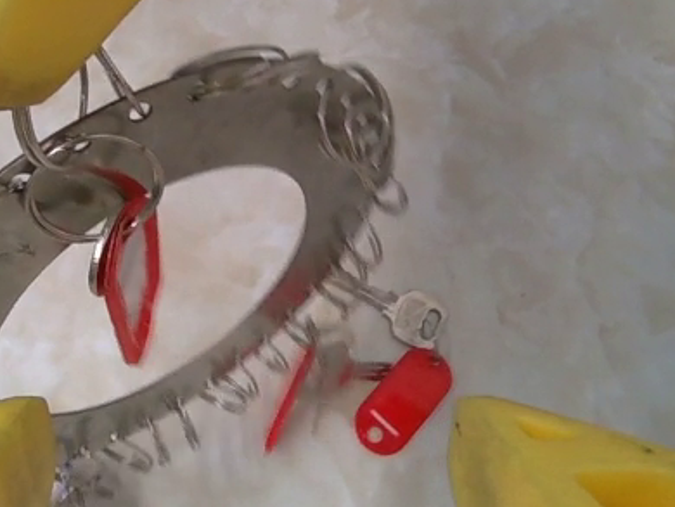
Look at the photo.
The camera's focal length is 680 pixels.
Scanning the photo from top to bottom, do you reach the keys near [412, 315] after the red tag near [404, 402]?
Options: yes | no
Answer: no
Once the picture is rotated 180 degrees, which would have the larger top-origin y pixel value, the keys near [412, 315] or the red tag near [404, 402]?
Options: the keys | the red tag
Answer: the keys
